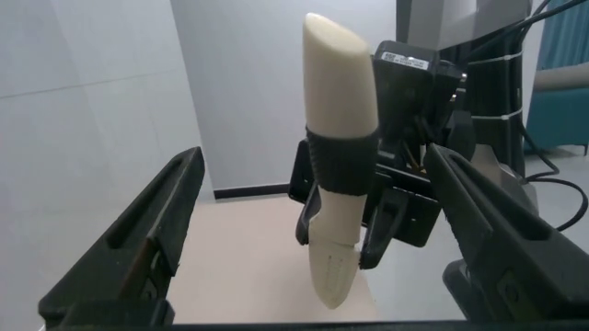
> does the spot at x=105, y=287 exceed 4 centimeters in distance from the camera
Yes
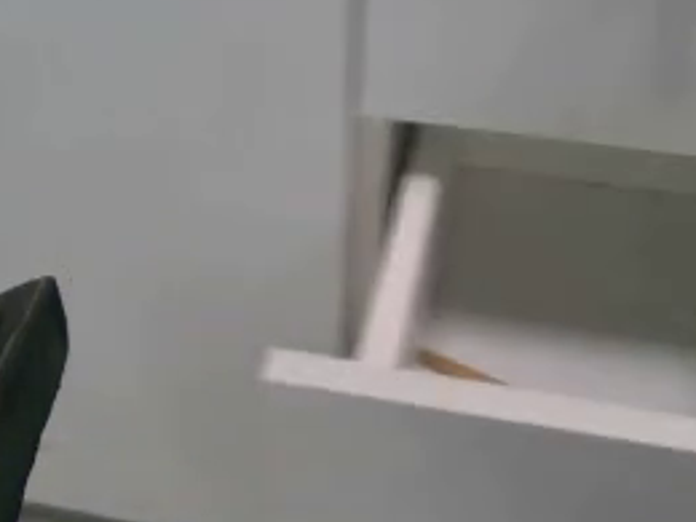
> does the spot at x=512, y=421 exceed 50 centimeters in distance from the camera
No
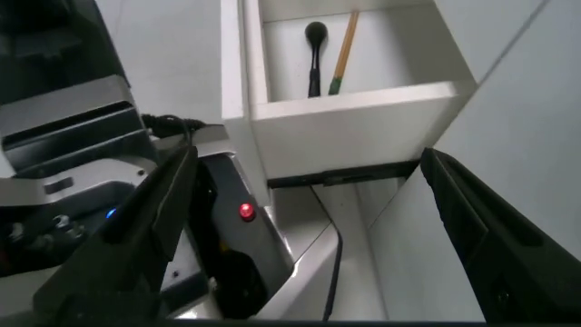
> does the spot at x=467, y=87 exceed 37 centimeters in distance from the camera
No
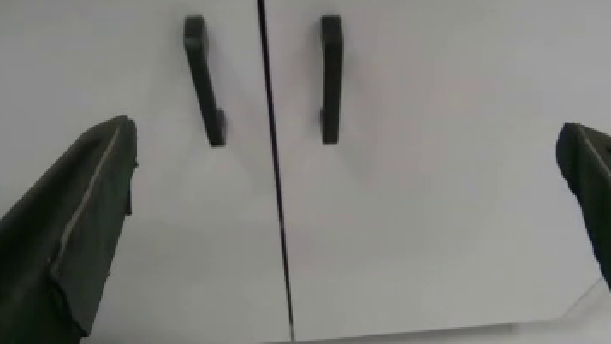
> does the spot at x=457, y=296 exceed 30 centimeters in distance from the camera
Yes
